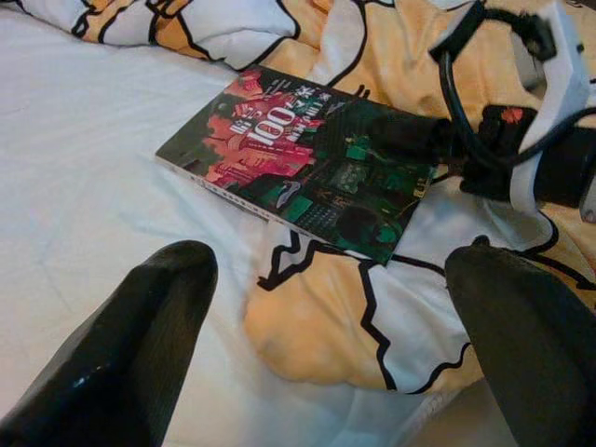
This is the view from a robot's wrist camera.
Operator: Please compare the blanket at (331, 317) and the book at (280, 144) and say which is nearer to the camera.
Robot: The blanket
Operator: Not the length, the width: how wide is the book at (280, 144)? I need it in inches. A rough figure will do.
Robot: 8 inches
